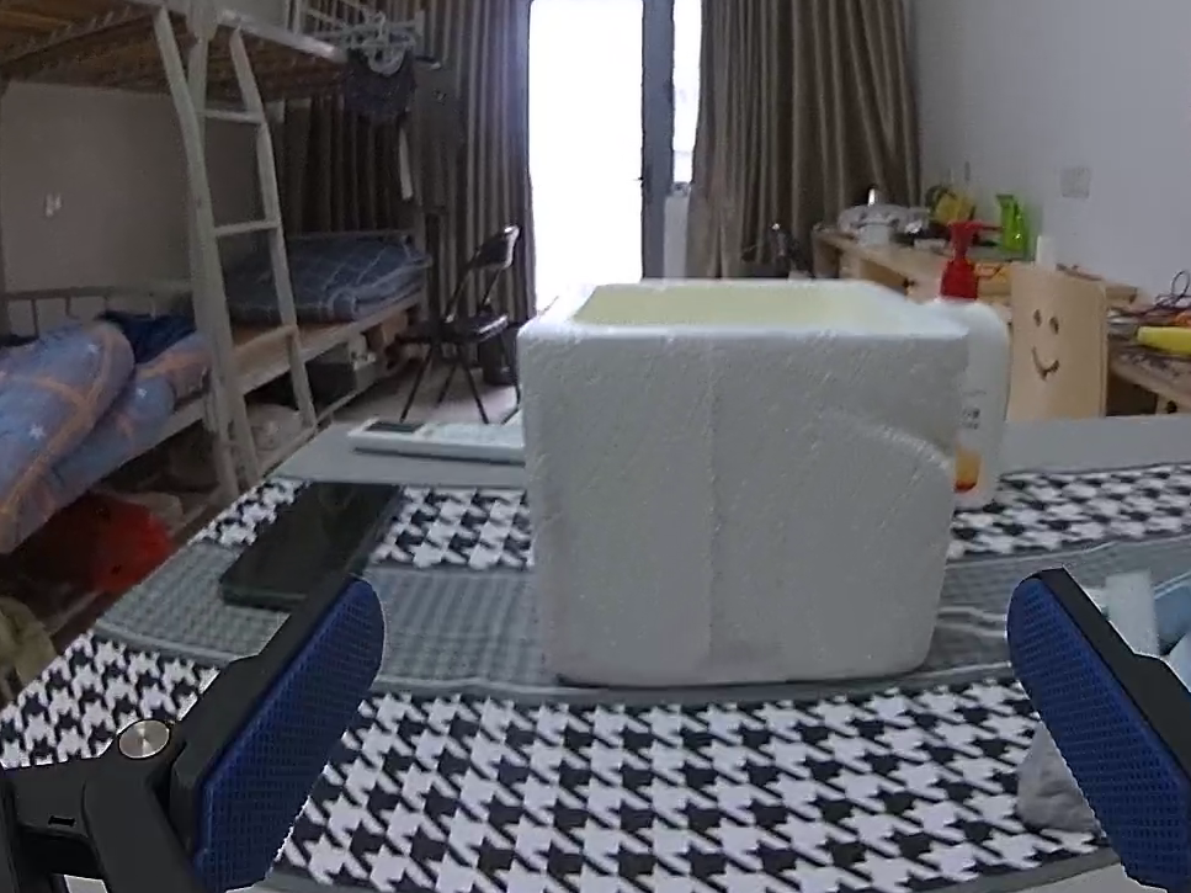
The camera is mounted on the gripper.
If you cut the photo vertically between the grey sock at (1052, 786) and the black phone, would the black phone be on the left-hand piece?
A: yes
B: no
A
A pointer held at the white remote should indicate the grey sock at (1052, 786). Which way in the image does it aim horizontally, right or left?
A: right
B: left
A
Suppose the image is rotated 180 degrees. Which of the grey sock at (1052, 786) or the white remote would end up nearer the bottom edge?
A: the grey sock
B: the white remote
B
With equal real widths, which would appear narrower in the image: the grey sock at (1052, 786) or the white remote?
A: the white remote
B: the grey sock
A
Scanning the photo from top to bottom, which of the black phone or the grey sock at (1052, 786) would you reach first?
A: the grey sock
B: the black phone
B
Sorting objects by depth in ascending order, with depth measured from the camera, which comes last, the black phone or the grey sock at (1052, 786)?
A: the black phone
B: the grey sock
A
